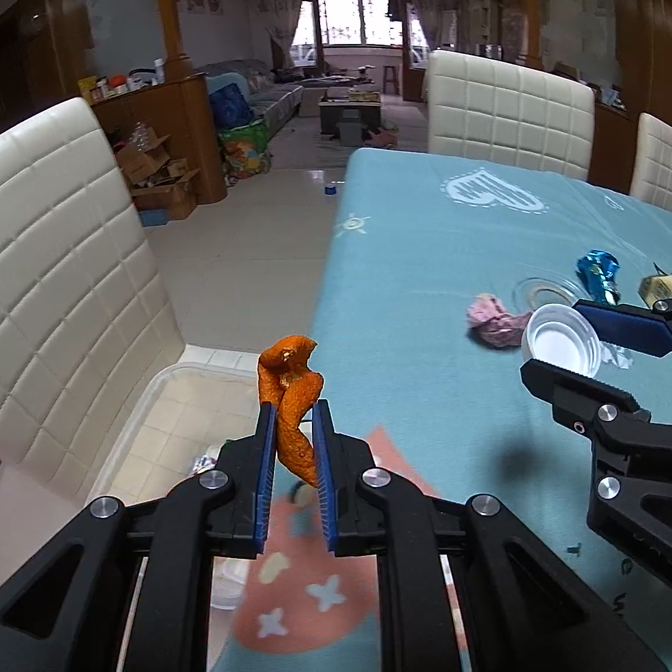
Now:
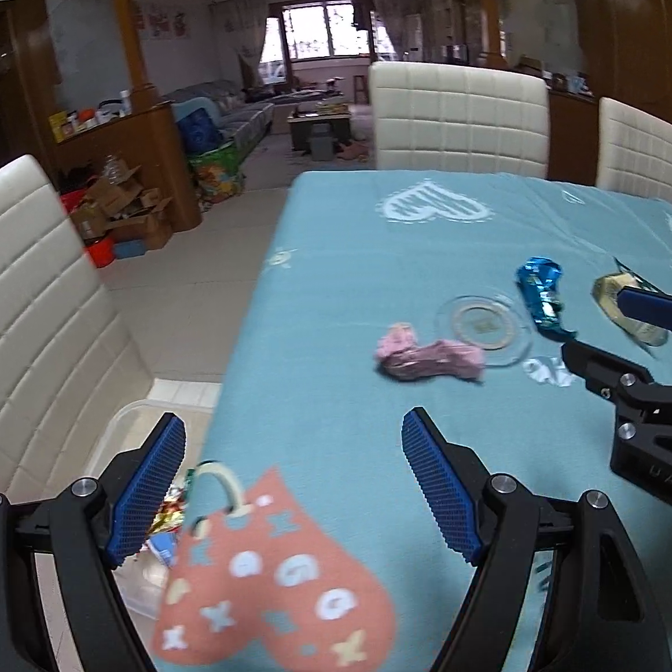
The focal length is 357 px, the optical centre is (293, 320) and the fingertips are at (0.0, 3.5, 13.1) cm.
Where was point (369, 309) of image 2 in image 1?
[450, 279]
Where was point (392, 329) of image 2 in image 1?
[479, 299]
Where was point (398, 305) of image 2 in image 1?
[477, 279]
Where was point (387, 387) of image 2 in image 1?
[479, 353]
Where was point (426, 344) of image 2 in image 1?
[517, 313]
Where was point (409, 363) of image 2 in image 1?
[504, 329]
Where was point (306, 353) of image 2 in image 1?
[395, 315]
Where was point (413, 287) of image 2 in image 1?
[488, 264]
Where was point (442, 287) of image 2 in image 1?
[513, 268]
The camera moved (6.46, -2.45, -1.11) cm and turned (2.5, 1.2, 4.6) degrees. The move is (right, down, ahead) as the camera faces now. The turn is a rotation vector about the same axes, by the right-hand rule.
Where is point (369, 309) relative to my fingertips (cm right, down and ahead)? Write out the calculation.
Same point in image 1: (450, 279)
Lens distortion: too large to triangulate
Estimated depth ≈ 30.9 cm
Right of the camera = (x − centre x) × depth ÷ focal length = (369 − 293) × 30.9 ÷ 357 = 6.6 cm
Down from the camera = (y − centre y) × depth ÷ focal length = (309 − 320) × 30.9 ÷ 357 = -1.0 cm
Offset = (right, down, depth) − fingertips = (6.6, -1.0, 30.9) − (0.0, 3.5, 13.1) = (6.6, -4.5, 17.8) cm
Between the fingers? no
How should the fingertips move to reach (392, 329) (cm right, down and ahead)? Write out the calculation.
Same point in image 1: (479, 299)
Lens distortion: too large to triangulate
Estimated depth ≈ 27.4 cm
Right of the camera ≈ 7.8 cm
Down from the camera ≈ 0.7 cm
Offset = (right, down, depth) − fingertips = (7.8, 0.7, 27.4) − (0.0, 3.5, 13.1) = (7.8, -2.8, 14.3) cm
Between the fingers? no
